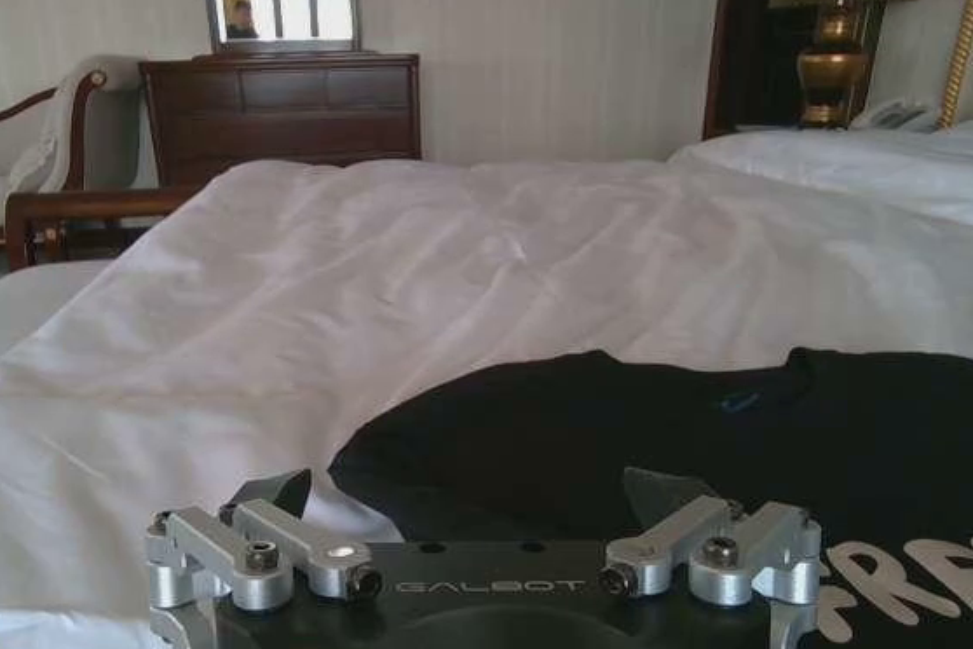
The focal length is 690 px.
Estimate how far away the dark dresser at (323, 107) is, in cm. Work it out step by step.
True size ≈ 111.9 cm
Opposite edges: (150, 124), (418, 98)
Size in pixels = √((418 − 150)² + (124 − 98)²) = 269 px
Distance = focal length × true size / size in pixels = 690 × 111.9 / 269 = 287.0 cm
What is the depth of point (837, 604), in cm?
29.4
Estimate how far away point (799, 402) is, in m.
0.455
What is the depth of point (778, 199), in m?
1.036
